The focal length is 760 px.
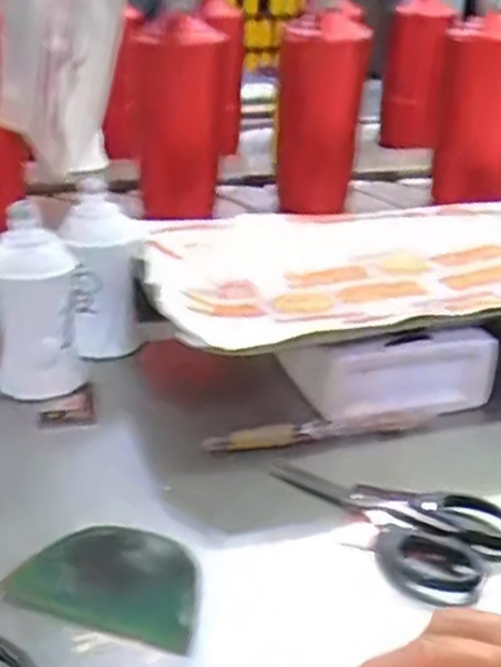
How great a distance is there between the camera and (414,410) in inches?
18.50

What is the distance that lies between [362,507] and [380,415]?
0.091 m

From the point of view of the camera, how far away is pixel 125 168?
83.7 cm

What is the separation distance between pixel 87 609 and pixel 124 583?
2.0 cm

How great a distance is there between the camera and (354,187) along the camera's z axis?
849 millimetres

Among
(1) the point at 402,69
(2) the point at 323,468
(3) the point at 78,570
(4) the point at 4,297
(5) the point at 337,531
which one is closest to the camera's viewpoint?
(3) the point at 78,570

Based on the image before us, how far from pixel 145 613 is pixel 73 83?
298 millimetres

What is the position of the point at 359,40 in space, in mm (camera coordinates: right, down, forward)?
(91, -246, 669)

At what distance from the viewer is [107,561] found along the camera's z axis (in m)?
0.335

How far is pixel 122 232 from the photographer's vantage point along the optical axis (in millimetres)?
534

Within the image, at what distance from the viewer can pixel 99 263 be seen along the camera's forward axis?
515mm

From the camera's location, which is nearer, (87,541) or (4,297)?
(87,541)

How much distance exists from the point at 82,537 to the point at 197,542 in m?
0.054

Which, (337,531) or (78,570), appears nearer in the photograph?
(78,570)

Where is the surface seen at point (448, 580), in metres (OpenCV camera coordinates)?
(0.088, 0.110, 0.336)

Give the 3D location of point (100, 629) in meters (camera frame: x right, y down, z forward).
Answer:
(-0.062, 0.123, 0.304)

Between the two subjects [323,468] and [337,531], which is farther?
[323,468]

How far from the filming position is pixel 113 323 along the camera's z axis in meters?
0.534

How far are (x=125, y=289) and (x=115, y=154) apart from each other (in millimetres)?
360

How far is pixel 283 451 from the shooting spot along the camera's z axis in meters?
0.431

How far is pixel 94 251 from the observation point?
0.513m

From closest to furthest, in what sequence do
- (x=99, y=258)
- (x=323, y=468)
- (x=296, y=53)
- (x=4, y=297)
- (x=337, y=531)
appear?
(x=337, y=531) < (x=323, y=468) < (x=4, y=297) < (x=99, y=258) < (x=296, y=53)

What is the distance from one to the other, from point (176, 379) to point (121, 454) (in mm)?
138
